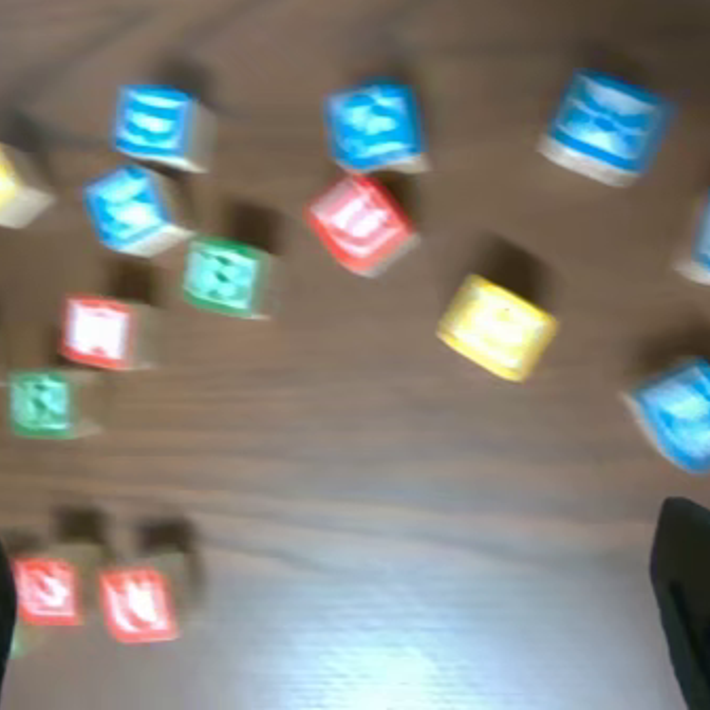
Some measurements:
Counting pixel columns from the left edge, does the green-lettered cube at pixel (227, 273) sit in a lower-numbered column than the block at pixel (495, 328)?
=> yes
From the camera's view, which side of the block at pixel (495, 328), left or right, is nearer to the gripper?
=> left
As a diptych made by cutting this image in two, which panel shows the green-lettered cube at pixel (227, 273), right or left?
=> left
